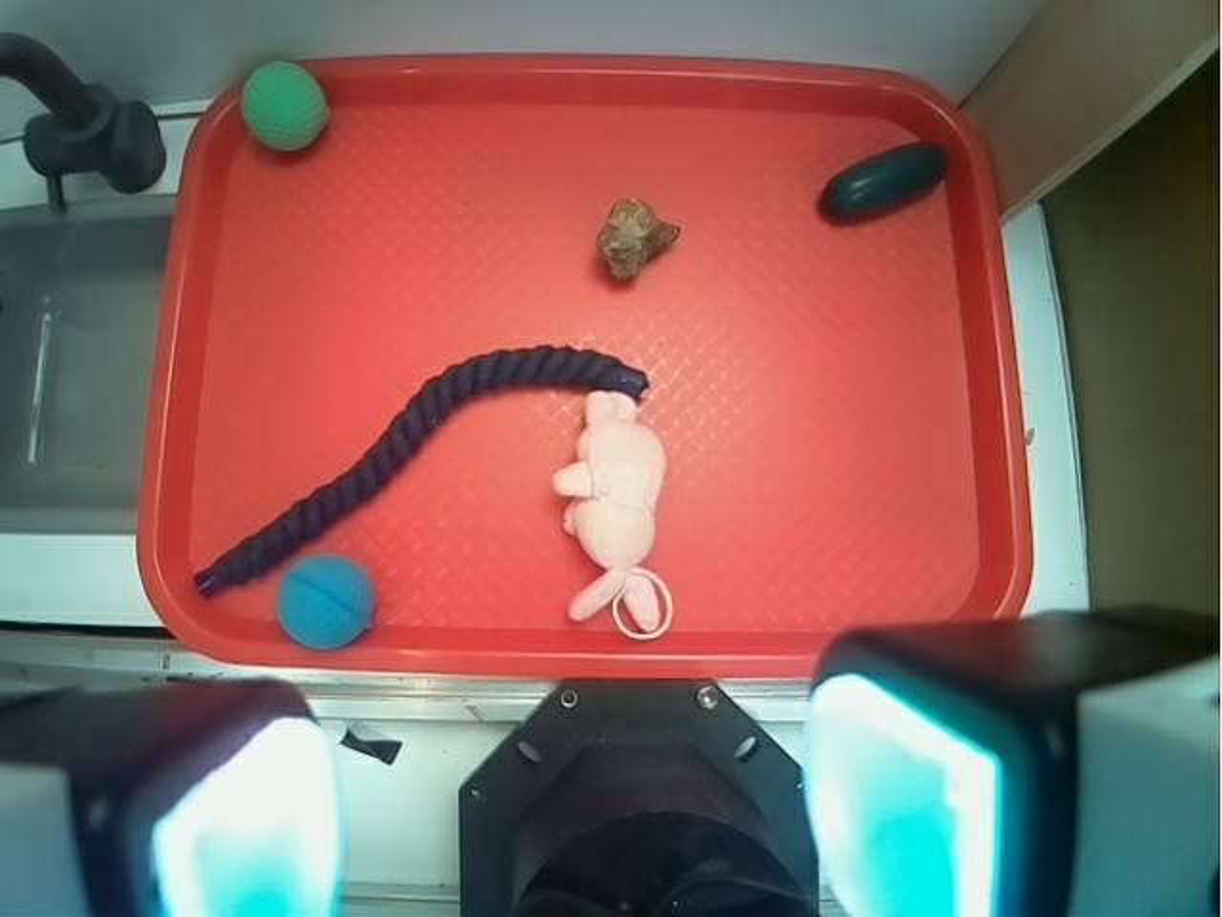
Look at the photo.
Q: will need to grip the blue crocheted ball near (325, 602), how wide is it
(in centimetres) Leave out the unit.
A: 3.8
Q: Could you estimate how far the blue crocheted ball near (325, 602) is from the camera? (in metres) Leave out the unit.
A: 0.254
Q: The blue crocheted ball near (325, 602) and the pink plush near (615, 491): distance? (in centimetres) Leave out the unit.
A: 12.8
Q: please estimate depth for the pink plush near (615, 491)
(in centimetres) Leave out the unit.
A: 26.9
